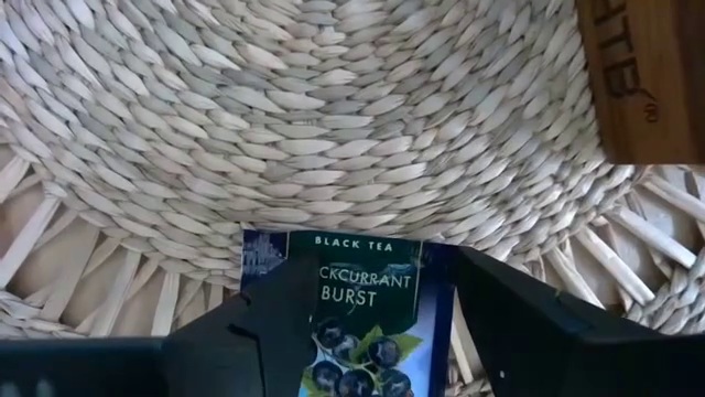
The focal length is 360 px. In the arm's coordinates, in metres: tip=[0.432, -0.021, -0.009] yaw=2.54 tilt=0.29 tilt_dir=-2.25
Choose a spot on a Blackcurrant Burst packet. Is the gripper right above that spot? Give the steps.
Blackcurrant Burst packet: pixel (380, 321)
Where the gripper would land: (391, 259)
Offset right in the image ≈ -0.004 m
Offset up in the image ≈ -0.015 m
Image right, in the arm's axes = (cos(yaw), sin(yaw)) = (cos(2.54), sin(2.54)) = (-0.824, 0.566)
Image up, in the arm's axes = (-sin(yaw), cos(yaw)) = (-0.566, -0.824)
Move = offset right × image right + offset up × image up = -0.004 × (-0.824, 0.566) + (-0.015) × (-0.566, -0.824) = (0.012, 0.010) m
New position = tip + move = (0.432, -0.021) + (0.012, 0.010) = (0.444, -0.011) m
Distance to move = √(0.012² + 0.010²) = 0.016 m
Lined up (within 0.02 m)? 0.016 < 0.02, so yes
